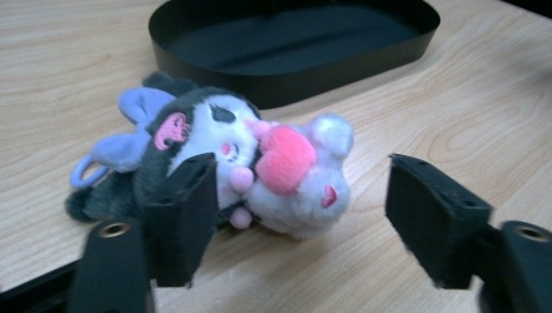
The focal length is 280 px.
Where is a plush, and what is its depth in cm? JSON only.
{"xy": [283, 185], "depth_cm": 11.3}
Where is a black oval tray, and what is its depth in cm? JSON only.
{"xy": [276, 50], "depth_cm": 27.0}
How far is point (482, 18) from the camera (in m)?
0.38
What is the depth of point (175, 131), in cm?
12.3
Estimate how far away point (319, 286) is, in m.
0.13
